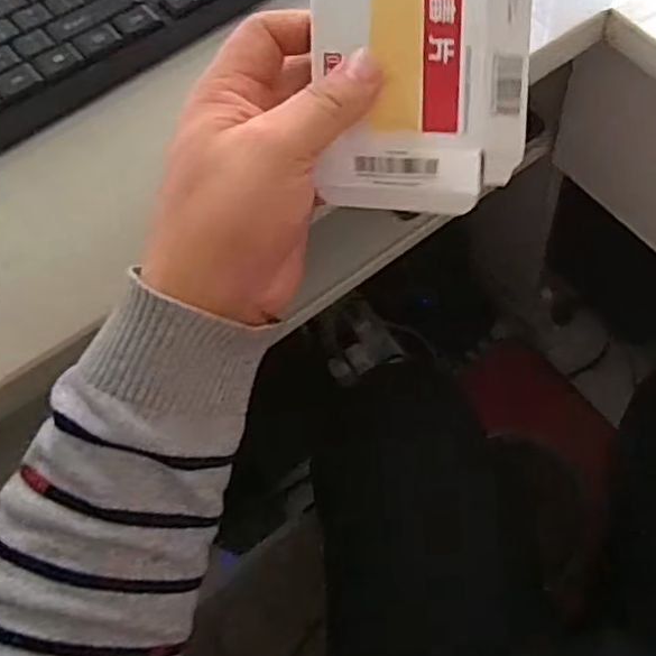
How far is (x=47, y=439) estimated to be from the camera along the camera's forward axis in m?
0.283

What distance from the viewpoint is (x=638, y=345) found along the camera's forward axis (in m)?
1.019

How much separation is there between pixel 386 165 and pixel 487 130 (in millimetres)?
47

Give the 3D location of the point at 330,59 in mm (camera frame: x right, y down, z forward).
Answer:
(3, -117, 291)

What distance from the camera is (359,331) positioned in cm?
96.3

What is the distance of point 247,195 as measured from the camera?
261 mm

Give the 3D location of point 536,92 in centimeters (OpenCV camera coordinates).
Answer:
(18.9, -21.5, 57.3)

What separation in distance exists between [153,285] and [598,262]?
2.986 ft

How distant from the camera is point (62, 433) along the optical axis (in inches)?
11.00

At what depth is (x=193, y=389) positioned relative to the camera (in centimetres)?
28.1

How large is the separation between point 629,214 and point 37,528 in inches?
18.70

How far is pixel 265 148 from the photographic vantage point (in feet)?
0.850

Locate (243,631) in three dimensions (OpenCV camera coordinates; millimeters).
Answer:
(-93, 402, 1049)

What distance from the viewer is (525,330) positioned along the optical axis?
39.36 inches

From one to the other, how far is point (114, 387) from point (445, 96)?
172 millimetres

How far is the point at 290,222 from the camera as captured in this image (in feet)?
0.887
